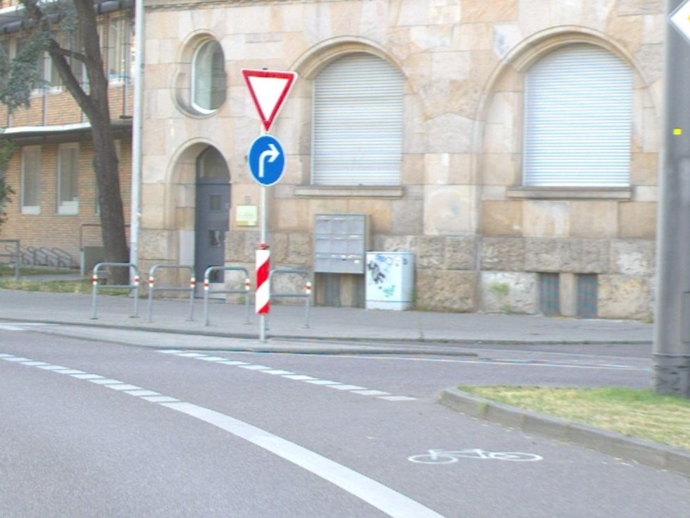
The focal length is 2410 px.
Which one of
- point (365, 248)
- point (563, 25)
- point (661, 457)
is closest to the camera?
point (661, 457)

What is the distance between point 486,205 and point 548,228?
4.03 ft

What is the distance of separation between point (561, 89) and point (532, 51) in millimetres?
806

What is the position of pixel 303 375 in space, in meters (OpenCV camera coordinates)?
(-0.40, 1.12, 23.56)

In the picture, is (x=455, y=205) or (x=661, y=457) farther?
(x=455, y=205)

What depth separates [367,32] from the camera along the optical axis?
41771 mm

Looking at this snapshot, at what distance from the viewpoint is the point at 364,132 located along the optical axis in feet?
139

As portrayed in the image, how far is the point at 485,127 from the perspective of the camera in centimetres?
3995

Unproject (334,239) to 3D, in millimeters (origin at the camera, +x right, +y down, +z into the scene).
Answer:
(-184, -326, 42346)

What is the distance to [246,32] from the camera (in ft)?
144

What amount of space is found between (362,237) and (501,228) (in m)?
2.87

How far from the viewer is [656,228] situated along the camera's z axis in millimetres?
37920

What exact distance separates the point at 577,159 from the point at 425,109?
322 centimetres

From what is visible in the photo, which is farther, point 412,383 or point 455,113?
point 455,113

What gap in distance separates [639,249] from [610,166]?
1.61 m

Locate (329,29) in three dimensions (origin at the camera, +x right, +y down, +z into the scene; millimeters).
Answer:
(-258, -4001, 42375)

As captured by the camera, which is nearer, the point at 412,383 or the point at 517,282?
the point at 412,383

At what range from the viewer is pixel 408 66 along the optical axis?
41.7m

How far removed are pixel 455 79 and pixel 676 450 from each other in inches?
1028

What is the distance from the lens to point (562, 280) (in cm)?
3919

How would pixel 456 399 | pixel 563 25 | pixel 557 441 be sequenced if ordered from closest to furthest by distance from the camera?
pixel 557 441
pixel 456 399
pixel 563 25

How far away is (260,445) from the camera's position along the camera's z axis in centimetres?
1650

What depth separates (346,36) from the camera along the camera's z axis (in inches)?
1656
